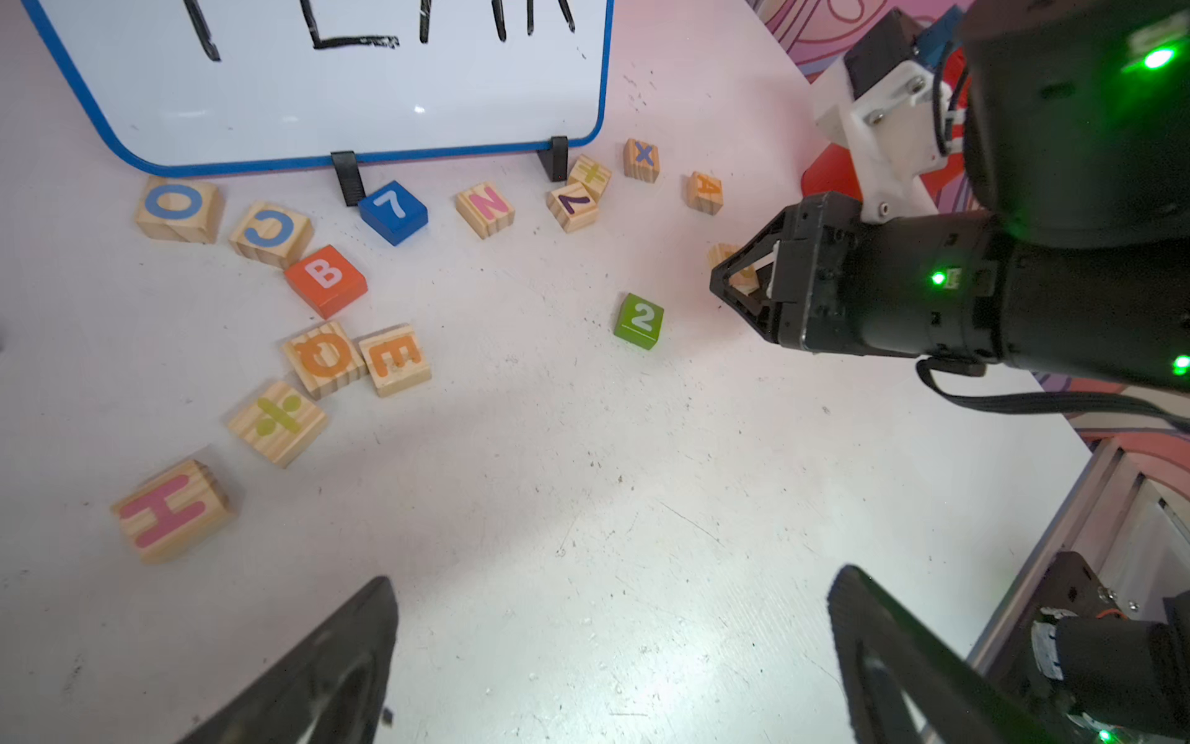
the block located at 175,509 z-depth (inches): 7
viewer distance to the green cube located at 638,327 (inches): 12
